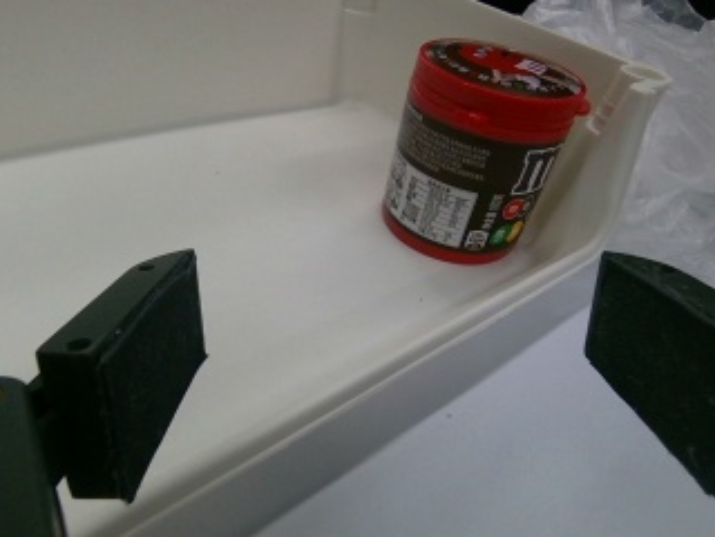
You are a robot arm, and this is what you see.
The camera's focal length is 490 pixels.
Based on the photo, the length of the red-lidded candy tub is estimated at 0.086 metres.
The physical width of the red-lidded candy tub comes out to 0.060 metres.
The depth of the red-lidded candy tub is 0.177 metres.
